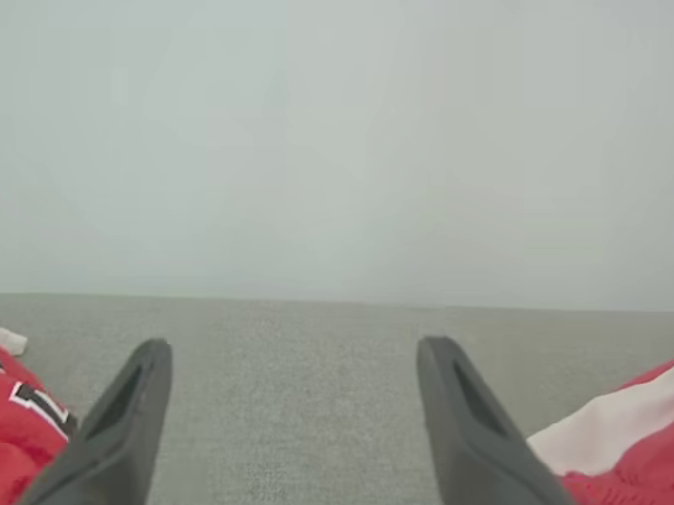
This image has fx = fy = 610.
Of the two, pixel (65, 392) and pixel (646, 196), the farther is pixel (646, 196).
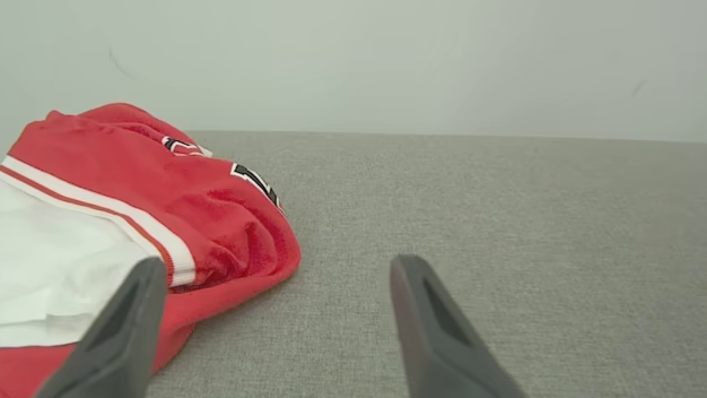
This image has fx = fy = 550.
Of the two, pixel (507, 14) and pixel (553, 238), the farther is pixel (507, 14).
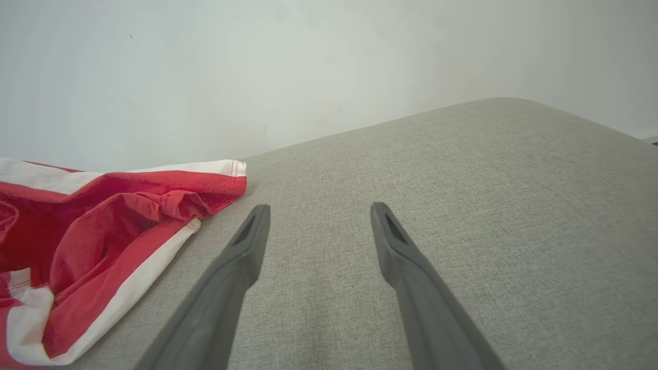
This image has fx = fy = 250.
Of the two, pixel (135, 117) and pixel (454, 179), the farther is pixel (135, 117).
